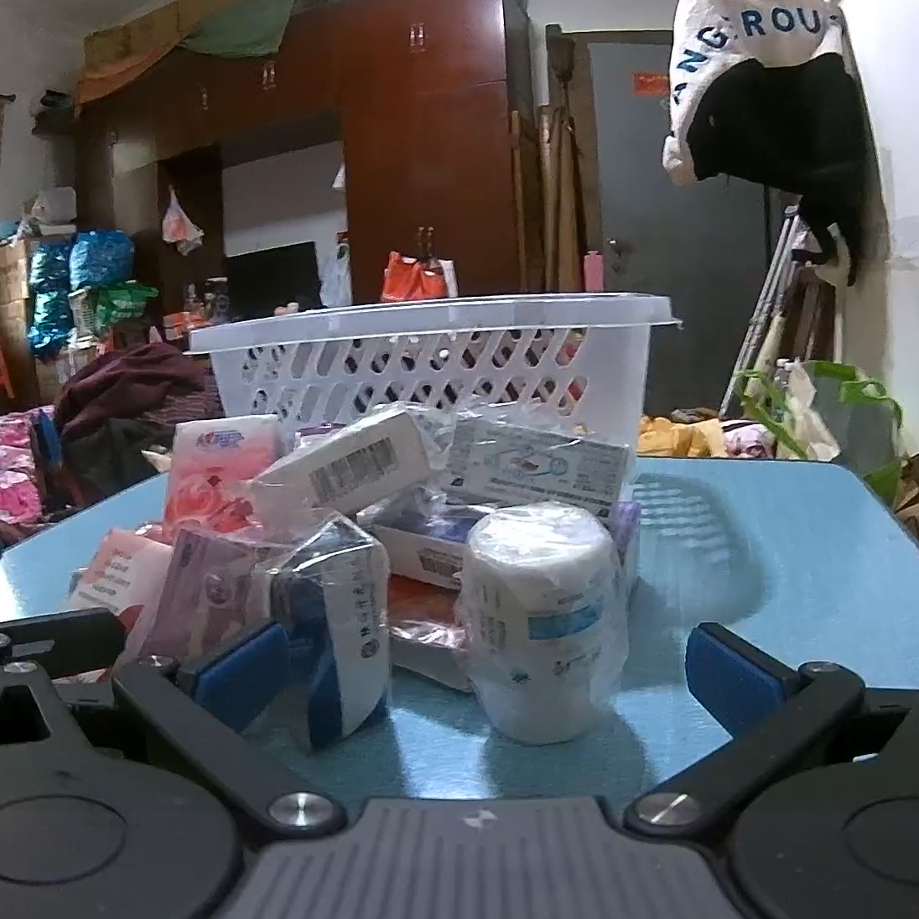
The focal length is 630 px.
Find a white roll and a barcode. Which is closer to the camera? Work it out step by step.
White roll: pixel (540, 583), depth ≈ 15.9 cm
Barcode: pixel (368, 465), depth ≈ 24.1 cm
Comparison: 15.9 < 24.1
Closer to the camera: white roll
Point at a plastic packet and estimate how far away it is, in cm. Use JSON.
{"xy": [321, 590], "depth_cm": 16.5}
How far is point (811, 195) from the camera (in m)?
1.16
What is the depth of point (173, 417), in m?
1.38
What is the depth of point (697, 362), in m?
2.71
